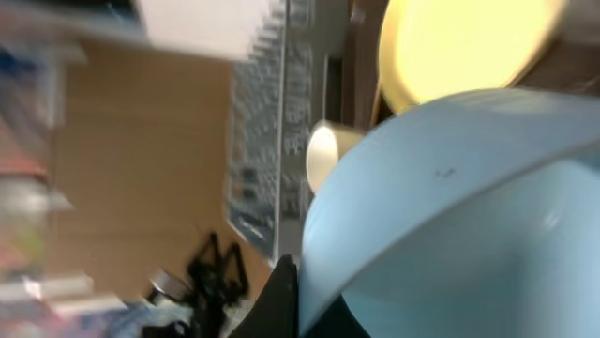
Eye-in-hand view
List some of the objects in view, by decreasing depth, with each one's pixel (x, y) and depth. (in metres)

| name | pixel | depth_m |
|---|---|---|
| metal dish rack | [280, 220] | 0.424 |
| beige cup | [328, 142] | 0.334 |
| yellow plate | [429, 50] | 0.295 |

